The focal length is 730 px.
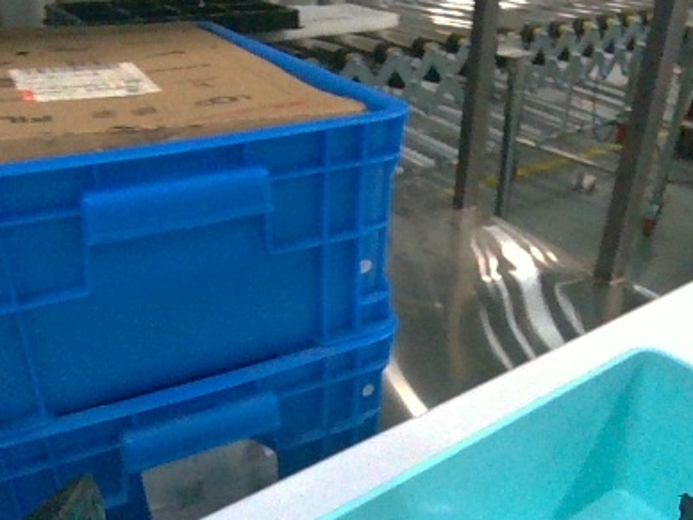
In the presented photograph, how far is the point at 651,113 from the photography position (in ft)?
3.74

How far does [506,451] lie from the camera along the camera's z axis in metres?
0.35

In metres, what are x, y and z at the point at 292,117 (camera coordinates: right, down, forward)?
(-0.035, -0.090, 0.470)

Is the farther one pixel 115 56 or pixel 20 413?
pixel 115 56

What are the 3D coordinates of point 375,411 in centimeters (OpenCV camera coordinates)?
(2.3, 12.0, 56.1)

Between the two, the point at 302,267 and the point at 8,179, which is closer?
the point at 8,179

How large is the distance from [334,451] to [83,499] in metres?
0.47

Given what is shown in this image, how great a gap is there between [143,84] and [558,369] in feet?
1.29

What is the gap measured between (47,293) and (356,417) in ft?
0.81

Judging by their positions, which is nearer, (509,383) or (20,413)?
(20,413)

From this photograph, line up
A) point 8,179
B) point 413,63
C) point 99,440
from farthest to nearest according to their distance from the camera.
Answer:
point 413,63 > point 99,440 > point 8,179

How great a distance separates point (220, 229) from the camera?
42.9 centimetres

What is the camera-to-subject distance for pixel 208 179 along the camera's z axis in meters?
0.40

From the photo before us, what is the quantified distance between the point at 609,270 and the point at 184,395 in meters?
0.98

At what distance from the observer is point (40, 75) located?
0.58 meters

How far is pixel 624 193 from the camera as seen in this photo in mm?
1188

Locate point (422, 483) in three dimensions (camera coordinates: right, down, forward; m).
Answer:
(0.034, 0.099, 0.313)

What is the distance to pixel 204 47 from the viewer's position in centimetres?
68.8

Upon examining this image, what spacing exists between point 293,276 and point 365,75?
45.88 inches

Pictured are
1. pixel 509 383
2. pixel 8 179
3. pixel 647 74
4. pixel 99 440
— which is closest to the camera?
pixel 8 179

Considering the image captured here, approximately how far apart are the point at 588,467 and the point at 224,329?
0.773 feet

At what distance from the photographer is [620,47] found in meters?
2.12

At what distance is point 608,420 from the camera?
0.40 meters
